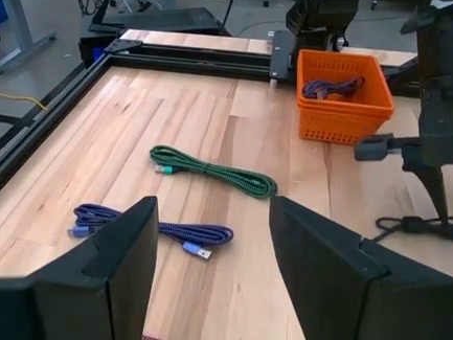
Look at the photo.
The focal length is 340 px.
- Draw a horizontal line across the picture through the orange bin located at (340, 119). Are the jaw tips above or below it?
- below
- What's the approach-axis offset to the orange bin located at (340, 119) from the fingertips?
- roughly 0.328 m
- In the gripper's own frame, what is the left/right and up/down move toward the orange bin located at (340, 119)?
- right 0.187 m, then down 0.050 m
